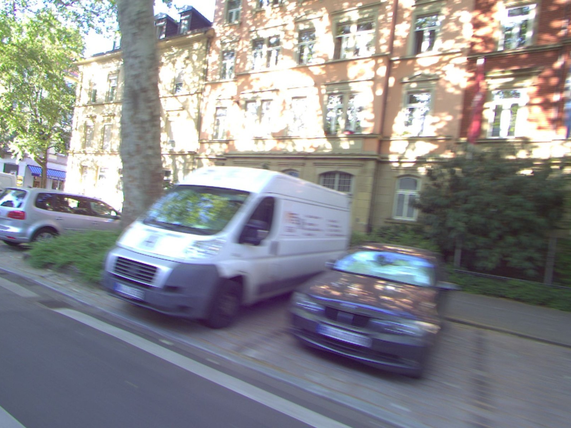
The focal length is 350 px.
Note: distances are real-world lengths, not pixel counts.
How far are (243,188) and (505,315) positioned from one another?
23.2 ft

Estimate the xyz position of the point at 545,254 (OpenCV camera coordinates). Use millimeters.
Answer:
(8491, 1300, 11947)

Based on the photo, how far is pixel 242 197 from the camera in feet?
18.2

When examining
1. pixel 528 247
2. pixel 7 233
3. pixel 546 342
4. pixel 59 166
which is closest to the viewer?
pixel 546 342

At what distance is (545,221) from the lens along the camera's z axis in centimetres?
1025

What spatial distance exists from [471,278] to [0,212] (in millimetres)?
13420

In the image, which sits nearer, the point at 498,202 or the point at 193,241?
the point at 193,241

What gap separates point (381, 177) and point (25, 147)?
79.9 ft

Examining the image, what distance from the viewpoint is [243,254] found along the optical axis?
5.11 metres

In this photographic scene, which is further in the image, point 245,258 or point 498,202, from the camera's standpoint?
point 498,202

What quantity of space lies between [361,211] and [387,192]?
4.85 feet

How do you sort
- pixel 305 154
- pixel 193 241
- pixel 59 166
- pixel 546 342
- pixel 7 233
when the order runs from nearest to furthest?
pixel 193 241 → pixel 546 342 → pixel 7 233 → pixel 305 154 → pixel 59 166

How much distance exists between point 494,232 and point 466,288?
1849 millimetres

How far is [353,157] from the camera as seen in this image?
16363mm

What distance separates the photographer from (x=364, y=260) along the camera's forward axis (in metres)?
5.70

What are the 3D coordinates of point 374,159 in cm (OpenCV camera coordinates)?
(394, -233, 1592)

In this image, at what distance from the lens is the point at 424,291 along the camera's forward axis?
477 centimetres

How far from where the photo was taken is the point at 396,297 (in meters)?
4.43

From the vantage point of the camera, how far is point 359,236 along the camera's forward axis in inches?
518

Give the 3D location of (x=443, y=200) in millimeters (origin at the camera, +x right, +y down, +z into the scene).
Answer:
(5266, -423, 12039)

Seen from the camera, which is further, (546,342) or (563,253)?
(563,253)

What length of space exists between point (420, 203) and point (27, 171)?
3996 centimetres

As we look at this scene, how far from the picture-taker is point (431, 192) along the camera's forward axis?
12.8 m
